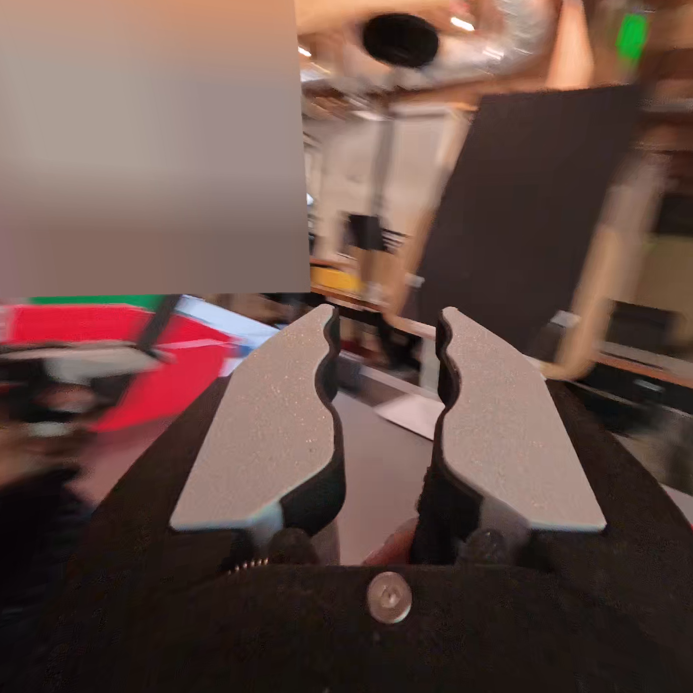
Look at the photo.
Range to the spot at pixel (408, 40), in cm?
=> 156.6 cm
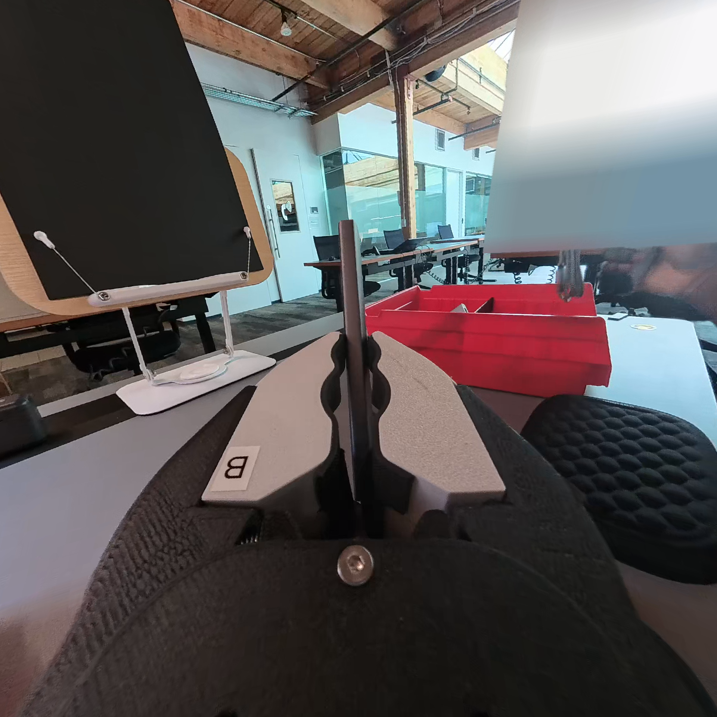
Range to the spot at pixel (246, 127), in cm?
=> 447.9 cm
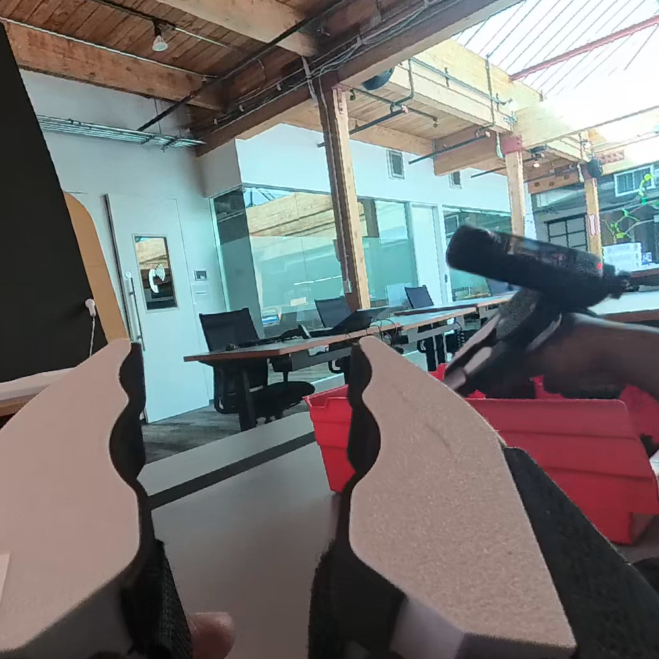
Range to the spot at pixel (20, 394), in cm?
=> 46.4 cm
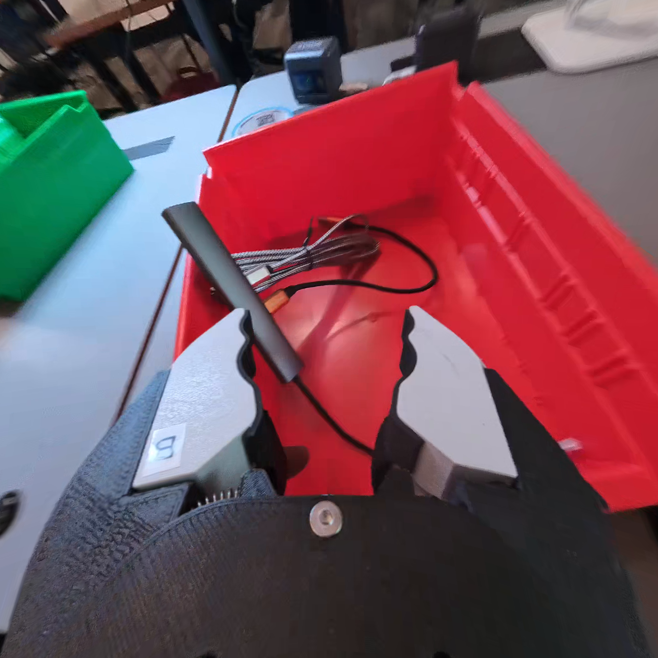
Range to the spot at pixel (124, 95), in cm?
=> 171.1 cm
